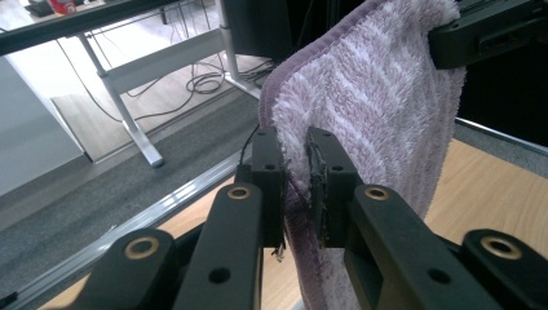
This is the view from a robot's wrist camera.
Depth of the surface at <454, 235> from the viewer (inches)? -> 16 in
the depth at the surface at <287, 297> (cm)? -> 36 cm
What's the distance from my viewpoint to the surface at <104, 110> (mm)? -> 1840 mm
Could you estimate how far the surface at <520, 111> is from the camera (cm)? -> 126 cm
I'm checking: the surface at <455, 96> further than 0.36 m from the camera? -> no
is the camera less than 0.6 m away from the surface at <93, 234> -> no
